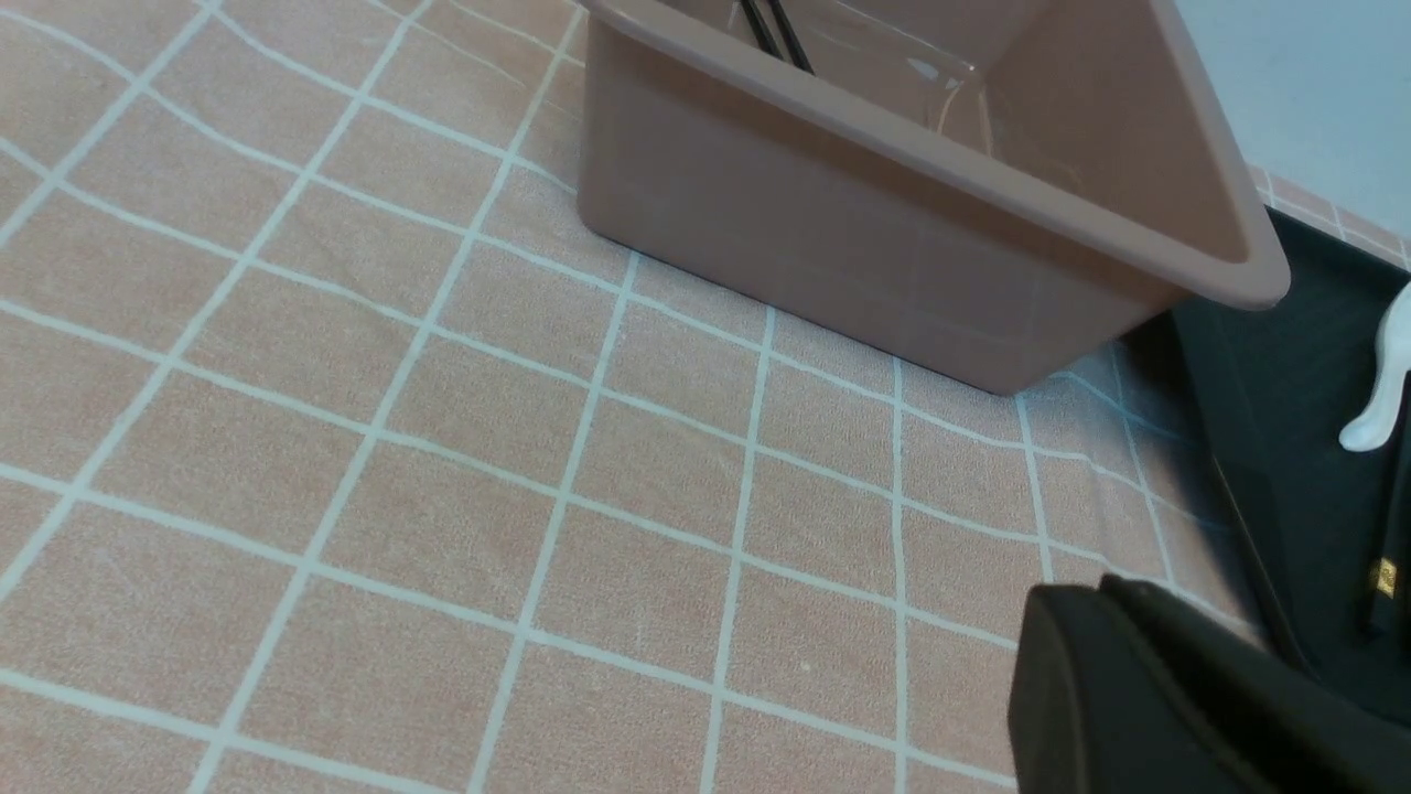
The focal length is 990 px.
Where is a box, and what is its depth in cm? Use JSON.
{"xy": [839, 255], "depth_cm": 29.3}
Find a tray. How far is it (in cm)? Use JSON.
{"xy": [1290, 442], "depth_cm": 39.1}
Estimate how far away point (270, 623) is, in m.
0.199
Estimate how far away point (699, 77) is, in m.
0.248
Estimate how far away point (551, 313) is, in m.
0.283
